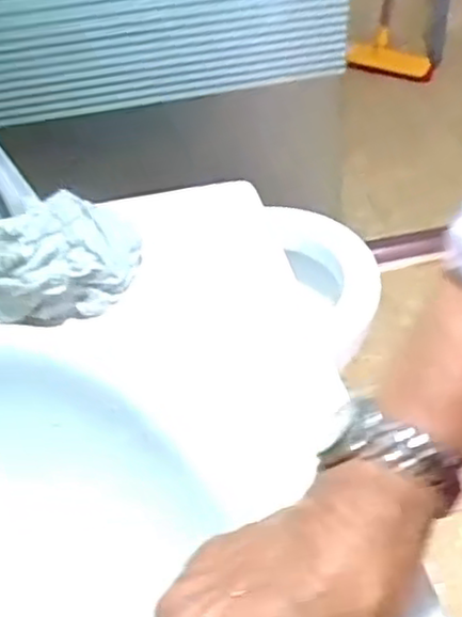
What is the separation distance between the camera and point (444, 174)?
5.960 feet

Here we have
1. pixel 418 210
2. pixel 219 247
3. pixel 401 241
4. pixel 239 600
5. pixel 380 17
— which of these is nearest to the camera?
pixel 239 600

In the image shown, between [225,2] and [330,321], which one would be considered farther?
[225,2]

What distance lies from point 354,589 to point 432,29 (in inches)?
87.81

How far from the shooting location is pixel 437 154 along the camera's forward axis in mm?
1821

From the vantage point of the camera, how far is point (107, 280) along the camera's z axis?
477mm

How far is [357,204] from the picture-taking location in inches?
71.15

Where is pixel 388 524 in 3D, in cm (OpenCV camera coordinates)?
(5.1, 6.9, 24.4)

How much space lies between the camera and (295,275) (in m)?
1.117

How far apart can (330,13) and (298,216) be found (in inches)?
16.76

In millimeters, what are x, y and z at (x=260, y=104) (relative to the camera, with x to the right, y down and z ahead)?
(65, -436, 1707)

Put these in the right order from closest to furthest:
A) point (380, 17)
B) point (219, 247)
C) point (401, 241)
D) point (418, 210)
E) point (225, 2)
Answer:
1. point (219, 247)
2. point (225, 2)
3. point (401, 241)
4. point (418, 210)
5. point (380, 17)

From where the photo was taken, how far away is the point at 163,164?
1.727m

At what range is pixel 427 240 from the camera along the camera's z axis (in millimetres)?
1615

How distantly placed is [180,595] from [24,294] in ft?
0.806

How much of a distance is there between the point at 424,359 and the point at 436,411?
0.87 inches

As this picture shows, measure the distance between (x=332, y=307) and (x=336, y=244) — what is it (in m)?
0.089

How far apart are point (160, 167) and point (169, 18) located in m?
0.494

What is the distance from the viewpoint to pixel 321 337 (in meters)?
1.132

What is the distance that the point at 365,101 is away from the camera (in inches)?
73.10

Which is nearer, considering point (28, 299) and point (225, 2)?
point (28, 299)

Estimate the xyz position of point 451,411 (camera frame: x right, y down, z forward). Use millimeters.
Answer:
(73, 34, 253)

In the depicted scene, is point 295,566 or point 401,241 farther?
point 401,241
